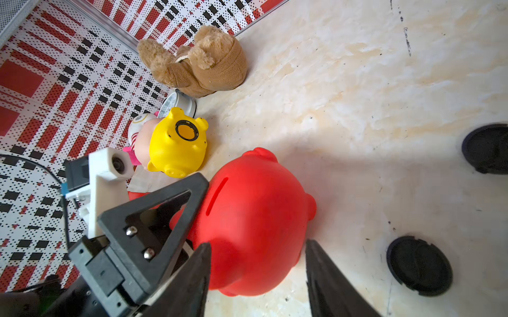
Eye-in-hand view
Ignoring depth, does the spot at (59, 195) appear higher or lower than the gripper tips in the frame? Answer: higher
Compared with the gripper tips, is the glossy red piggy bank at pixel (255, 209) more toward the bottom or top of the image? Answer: top
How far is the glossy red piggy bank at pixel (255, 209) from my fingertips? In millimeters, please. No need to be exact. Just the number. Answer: 33
